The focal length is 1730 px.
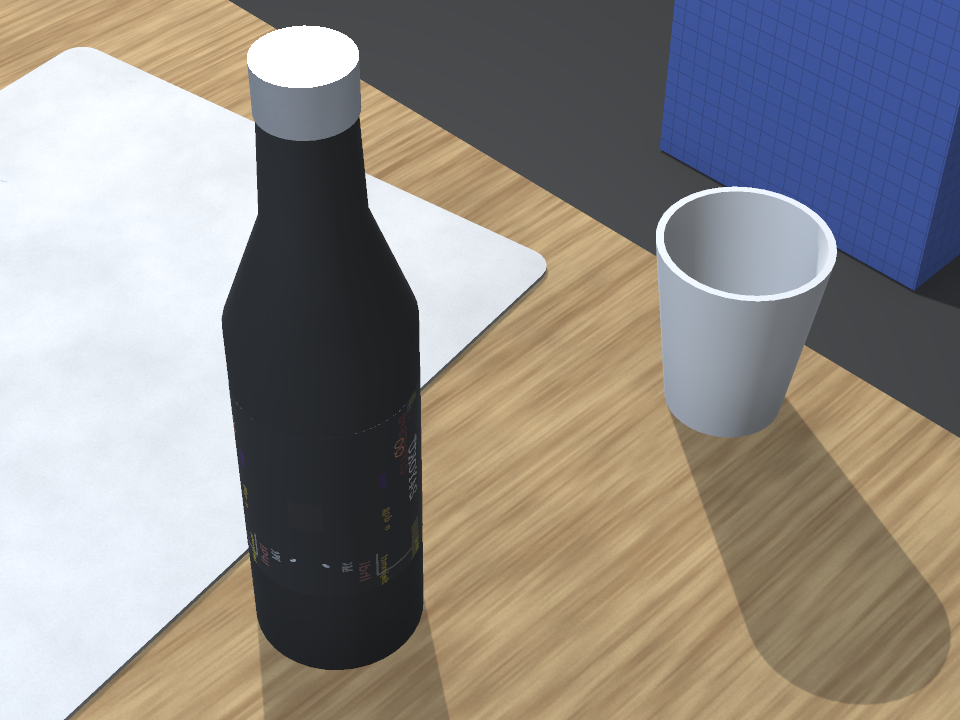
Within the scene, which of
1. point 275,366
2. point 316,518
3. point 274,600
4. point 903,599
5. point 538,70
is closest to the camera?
point 275,366

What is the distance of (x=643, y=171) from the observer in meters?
2.104

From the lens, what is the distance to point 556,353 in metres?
0.719

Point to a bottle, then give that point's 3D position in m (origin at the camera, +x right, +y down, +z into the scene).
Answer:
(324, 372), at (-0.045, 0.004, 0.504)

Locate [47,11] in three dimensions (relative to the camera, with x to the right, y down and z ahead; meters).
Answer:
(-0.226, -0.182, 0.906)

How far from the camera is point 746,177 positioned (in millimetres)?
2046

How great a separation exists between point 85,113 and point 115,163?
0.147ft

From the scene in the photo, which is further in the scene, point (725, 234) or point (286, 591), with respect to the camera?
point (725, 234)

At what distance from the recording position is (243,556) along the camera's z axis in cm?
63.7

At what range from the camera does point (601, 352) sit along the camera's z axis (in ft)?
2.362

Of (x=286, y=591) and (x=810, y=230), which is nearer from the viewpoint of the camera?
(x=286, y=591)

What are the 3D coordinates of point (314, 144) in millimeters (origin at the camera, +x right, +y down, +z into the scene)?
(-45, -58, 467)

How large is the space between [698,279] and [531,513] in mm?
118

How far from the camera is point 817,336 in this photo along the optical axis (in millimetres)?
1890

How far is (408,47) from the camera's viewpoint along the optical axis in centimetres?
229.6

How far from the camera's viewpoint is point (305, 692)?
593 millimetres

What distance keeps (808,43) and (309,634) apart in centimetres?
142.0

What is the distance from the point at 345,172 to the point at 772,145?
5.148 feet
